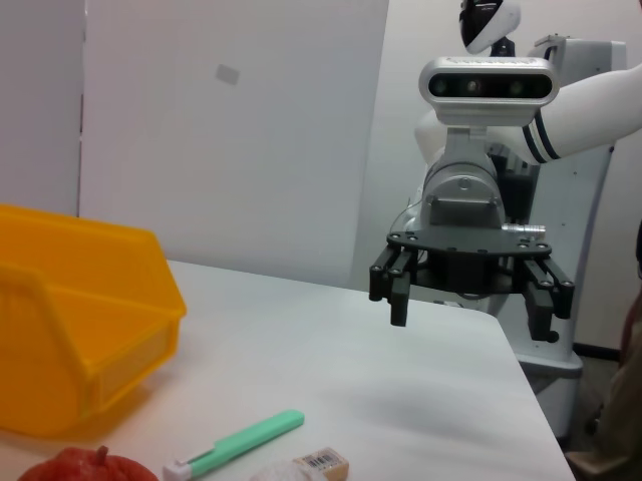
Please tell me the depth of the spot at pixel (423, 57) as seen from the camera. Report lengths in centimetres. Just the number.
253.4
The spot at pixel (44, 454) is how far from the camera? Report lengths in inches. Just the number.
15.4
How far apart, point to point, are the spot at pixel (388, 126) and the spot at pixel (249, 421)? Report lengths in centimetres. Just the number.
226.9
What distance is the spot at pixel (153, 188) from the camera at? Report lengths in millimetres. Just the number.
892
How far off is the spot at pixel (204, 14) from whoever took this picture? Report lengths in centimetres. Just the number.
82.7
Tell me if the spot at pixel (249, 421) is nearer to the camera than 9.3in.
No
